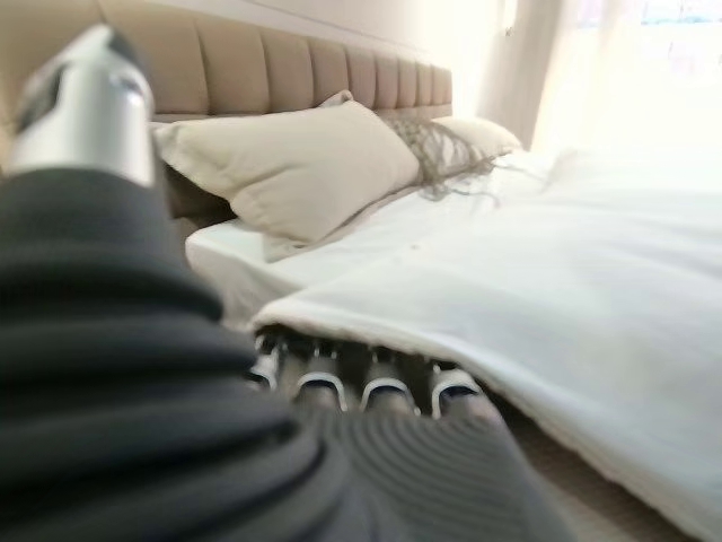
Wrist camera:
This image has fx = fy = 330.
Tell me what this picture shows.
A dark robotic hand with metallic finger parts reaches to the edge of a white cover on a bed with pillows and a padded beige headboard.
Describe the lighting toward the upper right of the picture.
Very bright and overexposed
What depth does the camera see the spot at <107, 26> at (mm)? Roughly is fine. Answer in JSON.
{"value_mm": 588}
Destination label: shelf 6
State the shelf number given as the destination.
The destination is shelf 6.
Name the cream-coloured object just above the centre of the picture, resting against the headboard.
A pillow
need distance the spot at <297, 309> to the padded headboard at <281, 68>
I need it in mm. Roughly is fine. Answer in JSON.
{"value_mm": 958}
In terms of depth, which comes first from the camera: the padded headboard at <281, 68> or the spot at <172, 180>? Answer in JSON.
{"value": "spot at <172, 180>"}
